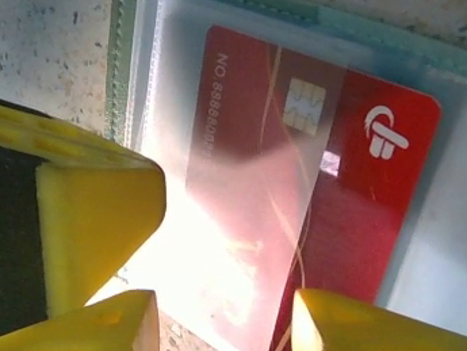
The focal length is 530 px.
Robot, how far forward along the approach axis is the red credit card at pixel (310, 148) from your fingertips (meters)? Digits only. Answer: 0.034
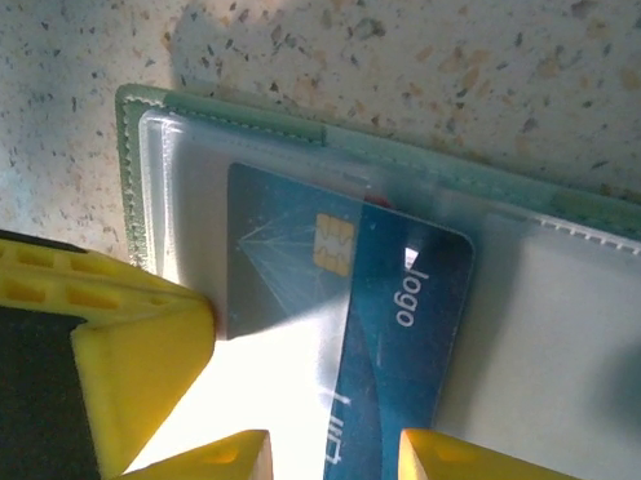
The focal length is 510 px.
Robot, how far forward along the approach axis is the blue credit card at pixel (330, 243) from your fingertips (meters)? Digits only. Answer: 0.025
